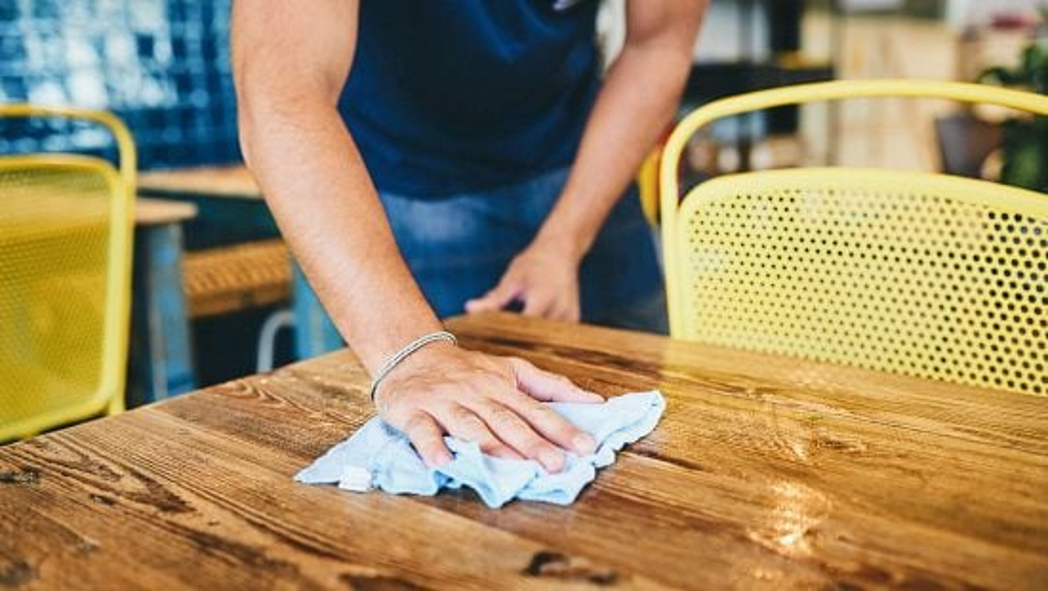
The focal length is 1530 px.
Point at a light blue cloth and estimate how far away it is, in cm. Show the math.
Pixel: (486, 471)
Edge pixels: (296, 479), (658, 422)
Size in the image = √((658 - 296)² + (479 - 422)²) = 366 px
Physical size ≈ 25.2 cm
Depth = focal length × physical size / size in the image = 1530 × 25.2 / 366 = 105.3 cm
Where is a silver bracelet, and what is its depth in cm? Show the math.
Pixel: (408, 353)
Edge pixels: (368, 391), (444, 330)
Size in the image = √((444 - 368)² + (391 - 330)²) = 97 px
Physical size ≈ 7.6 cm
Depth = focal length × physical size / size in the image = 1530 × 7.6 / 97 = 119.9 cm
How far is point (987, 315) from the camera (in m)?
1.352
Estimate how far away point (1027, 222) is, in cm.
130.9
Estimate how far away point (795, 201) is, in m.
1.433
